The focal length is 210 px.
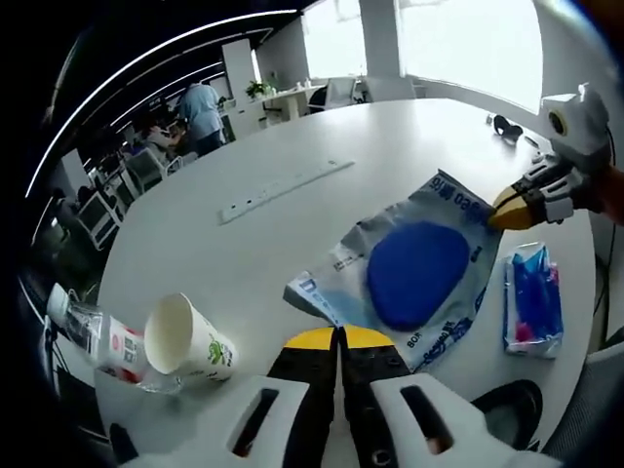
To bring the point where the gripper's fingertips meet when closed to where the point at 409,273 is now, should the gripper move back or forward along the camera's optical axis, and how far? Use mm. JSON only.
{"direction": "forward", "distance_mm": 33}

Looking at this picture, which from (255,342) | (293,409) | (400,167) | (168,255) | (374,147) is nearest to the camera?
(293,409)

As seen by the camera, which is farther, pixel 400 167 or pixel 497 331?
pixel 400 167

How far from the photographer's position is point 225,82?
362.7cm

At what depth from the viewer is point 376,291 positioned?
153 millimetres

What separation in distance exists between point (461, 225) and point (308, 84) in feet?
11.507

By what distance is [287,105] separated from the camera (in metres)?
3.162

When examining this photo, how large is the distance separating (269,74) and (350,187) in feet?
19.279

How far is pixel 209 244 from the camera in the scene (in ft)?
0.989

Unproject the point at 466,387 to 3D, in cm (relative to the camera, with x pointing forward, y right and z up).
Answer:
(12.3, 12.4, -13.7)

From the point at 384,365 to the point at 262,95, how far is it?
363.0cm

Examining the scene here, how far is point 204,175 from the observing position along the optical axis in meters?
0.522

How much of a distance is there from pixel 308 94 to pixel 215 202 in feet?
10.011

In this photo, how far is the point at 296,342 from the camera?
9.1 cm

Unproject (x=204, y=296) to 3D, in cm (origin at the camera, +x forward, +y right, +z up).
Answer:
(23.0, -17.1, -7.6)

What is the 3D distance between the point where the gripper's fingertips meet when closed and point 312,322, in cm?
8.3

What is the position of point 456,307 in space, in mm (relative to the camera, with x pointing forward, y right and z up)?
(142, 103, -56)

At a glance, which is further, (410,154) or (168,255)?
(410,154)

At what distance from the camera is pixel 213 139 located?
1960 millimetres

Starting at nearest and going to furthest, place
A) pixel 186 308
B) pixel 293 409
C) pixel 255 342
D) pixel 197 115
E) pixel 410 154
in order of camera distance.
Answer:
pixel 293 409
pixel 186 308
pixel 255 342
pixel 410 154
pixel 197 115

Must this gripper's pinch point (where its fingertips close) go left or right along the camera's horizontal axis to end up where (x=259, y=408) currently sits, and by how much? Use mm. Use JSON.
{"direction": "left", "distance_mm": 21}

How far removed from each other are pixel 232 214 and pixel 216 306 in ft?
0.613

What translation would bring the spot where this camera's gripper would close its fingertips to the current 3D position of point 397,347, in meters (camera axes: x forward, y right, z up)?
(0.006, 0.050, -0.028)

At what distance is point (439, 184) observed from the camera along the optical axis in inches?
7.71

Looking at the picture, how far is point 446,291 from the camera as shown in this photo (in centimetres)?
14.8

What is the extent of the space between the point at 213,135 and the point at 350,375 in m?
2.678

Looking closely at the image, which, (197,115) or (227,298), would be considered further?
(197,115)
